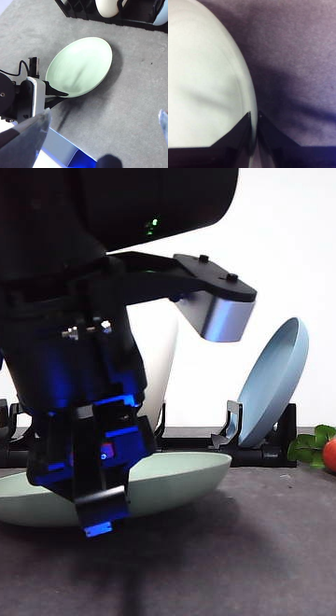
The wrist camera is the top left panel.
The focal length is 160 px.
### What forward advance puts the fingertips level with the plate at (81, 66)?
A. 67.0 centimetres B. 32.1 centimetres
B

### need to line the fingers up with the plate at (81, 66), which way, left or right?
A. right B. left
B

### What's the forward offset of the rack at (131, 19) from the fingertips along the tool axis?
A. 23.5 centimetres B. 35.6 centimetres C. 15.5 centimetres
B

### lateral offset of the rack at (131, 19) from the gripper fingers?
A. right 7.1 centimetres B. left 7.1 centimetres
A

